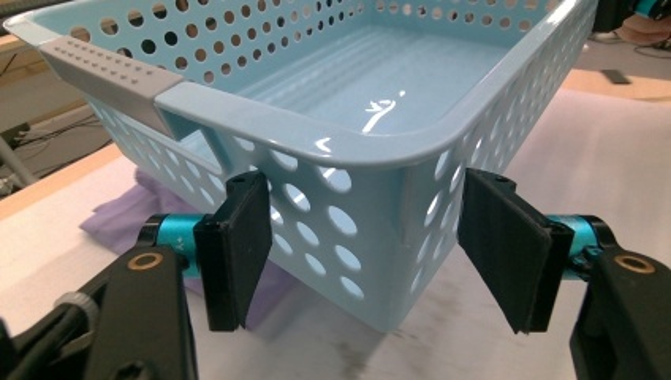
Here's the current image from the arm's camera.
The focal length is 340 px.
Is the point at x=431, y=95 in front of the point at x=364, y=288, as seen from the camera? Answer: No
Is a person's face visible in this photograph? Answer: No, it is not.
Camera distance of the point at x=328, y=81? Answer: About 299 millimeters.
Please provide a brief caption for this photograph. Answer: Robot gripper at a container's corner
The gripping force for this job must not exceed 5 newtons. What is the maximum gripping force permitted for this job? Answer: The maximum permitted gripping force is 5 newtons.
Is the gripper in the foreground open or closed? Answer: The gripper is open.
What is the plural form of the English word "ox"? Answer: Oxen
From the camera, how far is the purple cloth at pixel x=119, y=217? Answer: Around 291 millimeters.
